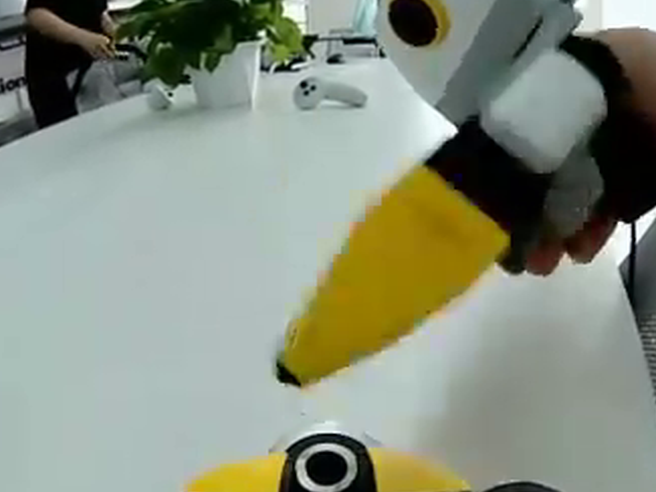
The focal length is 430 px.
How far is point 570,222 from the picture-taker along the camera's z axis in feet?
0.430

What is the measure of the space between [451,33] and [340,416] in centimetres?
15.7

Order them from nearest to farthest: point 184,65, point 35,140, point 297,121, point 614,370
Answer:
1. point 614,370
2. point 297,121
3. point 184,65
4. point 35,140

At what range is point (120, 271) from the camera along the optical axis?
0.271m

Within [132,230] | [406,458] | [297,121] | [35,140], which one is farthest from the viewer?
[35,140]

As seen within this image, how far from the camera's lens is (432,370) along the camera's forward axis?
181 millimetres

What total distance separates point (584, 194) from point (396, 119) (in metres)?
0.519

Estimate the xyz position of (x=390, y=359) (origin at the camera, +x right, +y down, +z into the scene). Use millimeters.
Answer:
(28, 52, 189)

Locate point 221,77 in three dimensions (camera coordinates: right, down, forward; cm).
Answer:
(-20.6, -32.3, 75.7)

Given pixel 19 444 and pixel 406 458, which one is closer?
pixel 406 458

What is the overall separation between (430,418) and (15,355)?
22.6 cm

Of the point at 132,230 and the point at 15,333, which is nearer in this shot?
the point at 15,333

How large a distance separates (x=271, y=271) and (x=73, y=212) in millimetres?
253

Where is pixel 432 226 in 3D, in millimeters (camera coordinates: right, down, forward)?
(22, -4, 88)

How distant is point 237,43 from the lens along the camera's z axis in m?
0.714

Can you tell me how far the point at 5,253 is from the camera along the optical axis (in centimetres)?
30.6

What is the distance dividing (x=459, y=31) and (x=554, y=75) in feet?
0.216

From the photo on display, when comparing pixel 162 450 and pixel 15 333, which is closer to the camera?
pixel 162 450

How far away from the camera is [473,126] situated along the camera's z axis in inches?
3.90

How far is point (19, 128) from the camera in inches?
67.28

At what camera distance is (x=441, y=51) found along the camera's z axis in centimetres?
15.2

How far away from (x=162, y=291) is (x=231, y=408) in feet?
0.353

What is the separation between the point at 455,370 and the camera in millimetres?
180
